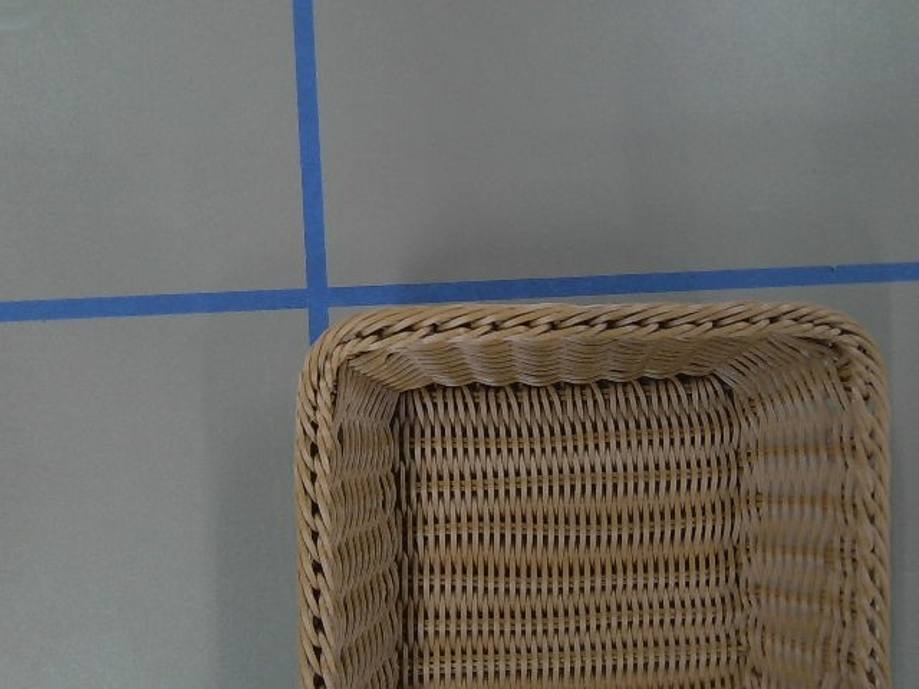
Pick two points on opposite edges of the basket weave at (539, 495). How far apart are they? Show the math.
True size: about 24.7 cm
Edge pixels: (296, 496), (886, 495)
Apparent size = sqrt((886 - 296)^2 + (496 - 495)^2) = 590 px
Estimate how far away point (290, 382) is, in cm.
33.5
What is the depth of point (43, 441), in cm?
32.9
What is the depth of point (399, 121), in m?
0.339
